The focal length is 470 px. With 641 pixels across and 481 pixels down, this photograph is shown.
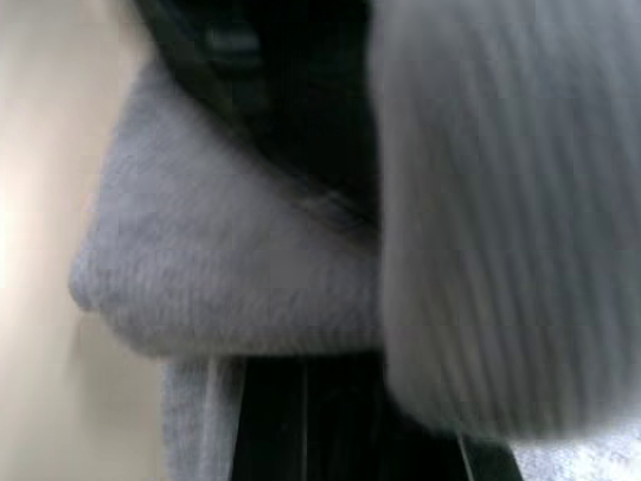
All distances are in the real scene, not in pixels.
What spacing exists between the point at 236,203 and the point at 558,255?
0.132ft

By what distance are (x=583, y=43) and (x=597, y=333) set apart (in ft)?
0.107

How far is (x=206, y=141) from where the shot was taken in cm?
7.0

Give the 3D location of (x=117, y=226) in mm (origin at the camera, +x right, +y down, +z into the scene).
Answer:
(-27, -2, 62)

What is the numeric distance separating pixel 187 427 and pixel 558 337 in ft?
0.194

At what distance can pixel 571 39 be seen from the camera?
0.050 metres

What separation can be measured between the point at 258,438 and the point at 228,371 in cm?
1.6

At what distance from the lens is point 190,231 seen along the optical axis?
6.1 cm

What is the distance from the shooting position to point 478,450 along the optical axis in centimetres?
6.0

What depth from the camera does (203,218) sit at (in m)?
0.062

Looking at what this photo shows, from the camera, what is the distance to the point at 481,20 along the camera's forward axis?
4.8 centimetres

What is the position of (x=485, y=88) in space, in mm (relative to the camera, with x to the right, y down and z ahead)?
(17, -16, 49)

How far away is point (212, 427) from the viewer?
0.073 metres

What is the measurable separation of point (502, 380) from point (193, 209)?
0.148 ft

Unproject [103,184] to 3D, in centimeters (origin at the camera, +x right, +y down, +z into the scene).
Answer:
(-3.2, -0.8, 6.7)

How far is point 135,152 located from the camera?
0.070 metres

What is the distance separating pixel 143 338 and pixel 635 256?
60 mm

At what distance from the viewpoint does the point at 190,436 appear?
3.08 inches
